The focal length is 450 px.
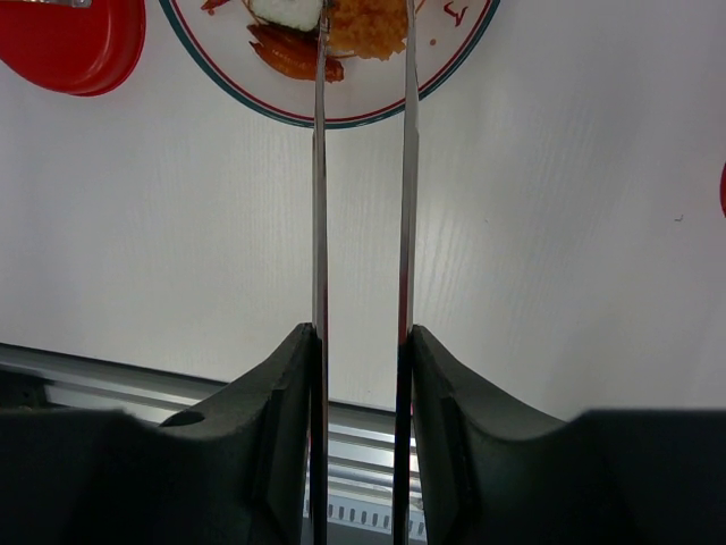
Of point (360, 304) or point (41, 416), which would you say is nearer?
point (41, 416)

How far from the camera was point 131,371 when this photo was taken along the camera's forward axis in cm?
40.5

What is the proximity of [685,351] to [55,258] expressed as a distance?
49.2cm

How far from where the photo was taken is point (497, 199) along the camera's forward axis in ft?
0.947

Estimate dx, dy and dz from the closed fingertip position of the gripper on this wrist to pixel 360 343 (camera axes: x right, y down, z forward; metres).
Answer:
(-0.004, 0.033, 0.202)

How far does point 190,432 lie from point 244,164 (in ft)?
0.882

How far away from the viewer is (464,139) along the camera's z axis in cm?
27.6

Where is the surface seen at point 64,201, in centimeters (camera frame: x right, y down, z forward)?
(-23.4, -5.9, 33.9)

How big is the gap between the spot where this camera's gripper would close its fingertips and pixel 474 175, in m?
0.175

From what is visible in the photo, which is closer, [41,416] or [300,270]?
[41,416]

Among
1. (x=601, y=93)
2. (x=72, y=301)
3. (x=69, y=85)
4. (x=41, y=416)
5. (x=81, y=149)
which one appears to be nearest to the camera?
(x=41, y=416)

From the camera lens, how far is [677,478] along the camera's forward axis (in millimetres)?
31

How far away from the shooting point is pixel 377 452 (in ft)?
1.302

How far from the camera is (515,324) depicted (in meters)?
0.324

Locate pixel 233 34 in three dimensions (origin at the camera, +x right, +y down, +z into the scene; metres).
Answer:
(-0.080, -0.145, 0.262)

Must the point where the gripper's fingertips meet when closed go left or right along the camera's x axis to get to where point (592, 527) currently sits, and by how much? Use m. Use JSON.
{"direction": "right", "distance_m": 0.020}

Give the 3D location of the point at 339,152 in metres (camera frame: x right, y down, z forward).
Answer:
(-0.018, -0.082, 0.292)

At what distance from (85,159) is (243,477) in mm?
342

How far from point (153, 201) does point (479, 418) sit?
32.0 centimetres

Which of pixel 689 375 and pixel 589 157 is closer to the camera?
pixel 589 157

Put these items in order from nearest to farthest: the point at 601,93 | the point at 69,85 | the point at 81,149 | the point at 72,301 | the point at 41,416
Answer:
the point at 41,416 → the point at 601,93 → the point at 69,85 → the point at 81,149 → the point at 72,301

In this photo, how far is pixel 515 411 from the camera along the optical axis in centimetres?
7.8

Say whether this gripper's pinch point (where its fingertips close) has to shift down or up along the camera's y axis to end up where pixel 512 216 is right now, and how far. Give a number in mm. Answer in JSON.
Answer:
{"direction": "up", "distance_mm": 60}

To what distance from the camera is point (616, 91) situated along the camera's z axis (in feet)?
0.829

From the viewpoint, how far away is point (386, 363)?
0.355 meters

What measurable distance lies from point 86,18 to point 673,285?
40.5cm

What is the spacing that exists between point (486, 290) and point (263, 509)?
26.6 cm
